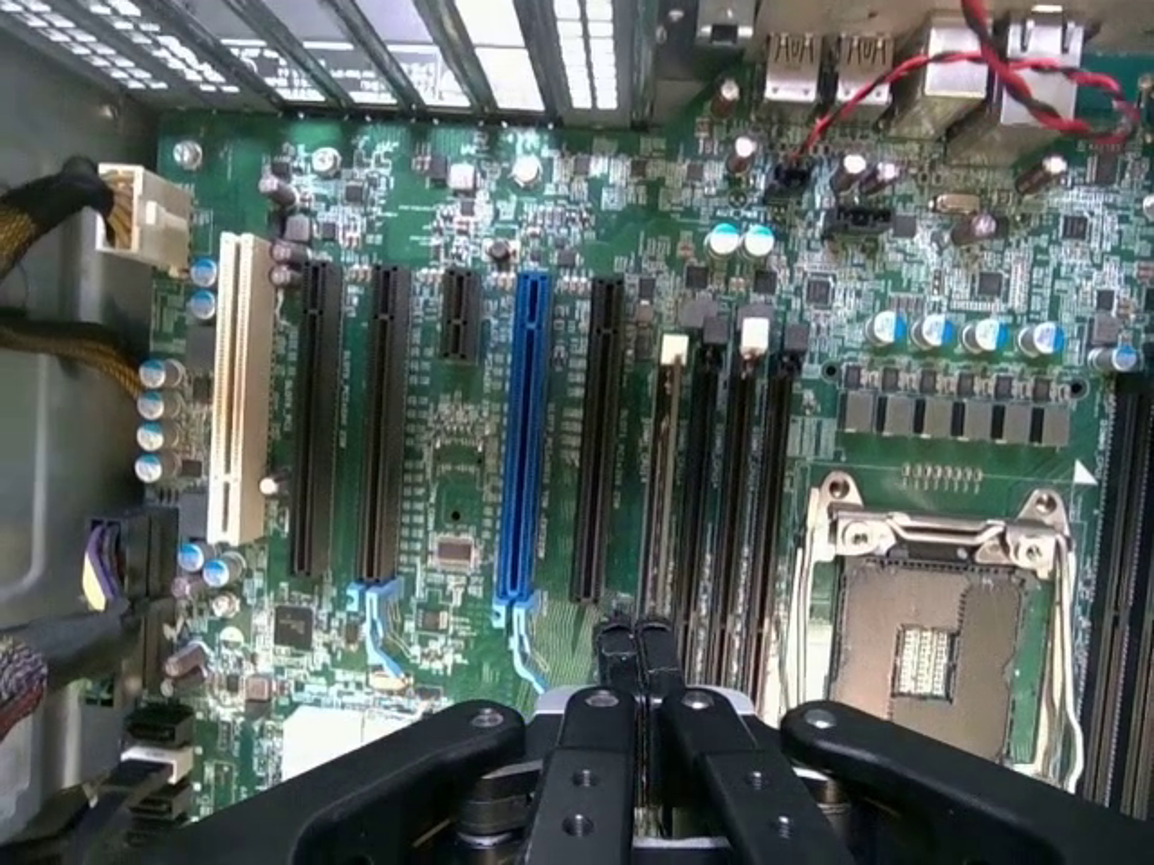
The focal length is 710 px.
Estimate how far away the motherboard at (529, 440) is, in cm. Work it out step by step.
Real span ≈ 27.1 cm
Endpoints: (148, 454), (1112, 420)
Span in pixels = √((1112 − 148)² + (454 − 420)²) = 965 px
Depth = focal length × real span ÷ span in pixels = 710 × 27.1 ÷ 965 = 19.9 cm
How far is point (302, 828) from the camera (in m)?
0.08
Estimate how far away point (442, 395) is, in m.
0.20
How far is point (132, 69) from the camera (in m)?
0.18
